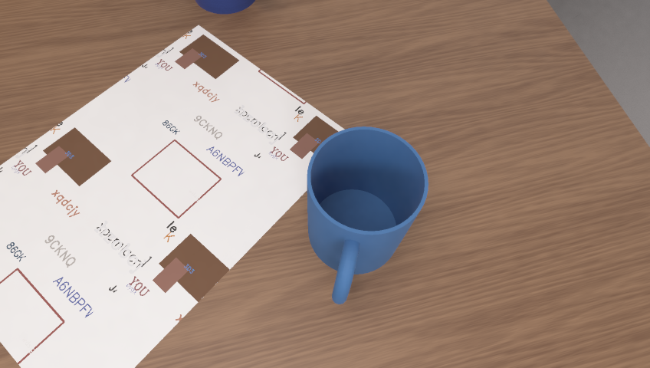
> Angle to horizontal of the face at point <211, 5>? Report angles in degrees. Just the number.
85
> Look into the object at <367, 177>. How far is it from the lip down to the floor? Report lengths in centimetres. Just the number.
8.9
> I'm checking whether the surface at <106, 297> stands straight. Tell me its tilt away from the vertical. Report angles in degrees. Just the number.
90
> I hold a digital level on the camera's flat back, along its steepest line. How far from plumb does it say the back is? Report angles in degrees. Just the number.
63
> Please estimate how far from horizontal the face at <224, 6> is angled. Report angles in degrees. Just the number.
85
